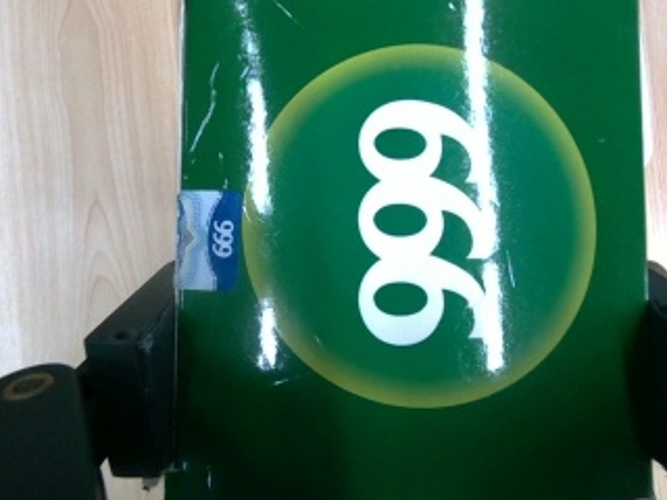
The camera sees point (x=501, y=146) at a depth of 0.07 metres.
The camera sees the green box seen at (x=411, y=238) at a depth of 0.07 metres.
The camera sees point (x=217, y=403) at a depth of 0.08 metres.
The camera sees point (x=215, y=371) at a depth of 0.08 metres.
